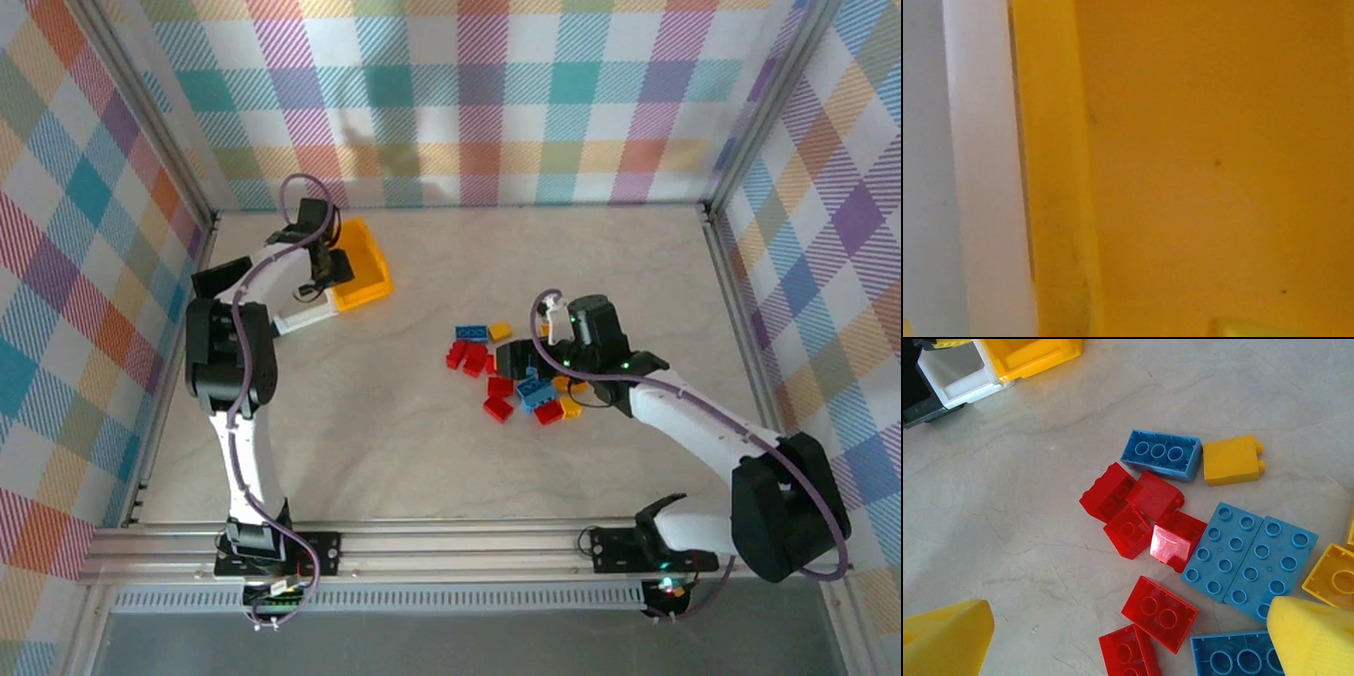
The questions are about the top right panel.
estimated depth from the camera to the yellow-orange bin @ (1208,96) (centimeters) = 16.5
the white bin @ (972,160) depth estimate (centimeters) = 8.0
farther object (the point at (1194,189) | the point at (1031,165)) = point at (1194,189)
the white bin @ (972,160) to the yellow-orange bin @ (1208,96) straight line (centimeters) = 10.0
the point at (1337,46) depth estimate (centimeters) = 17.2
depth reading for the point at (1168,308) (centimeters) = 16.2
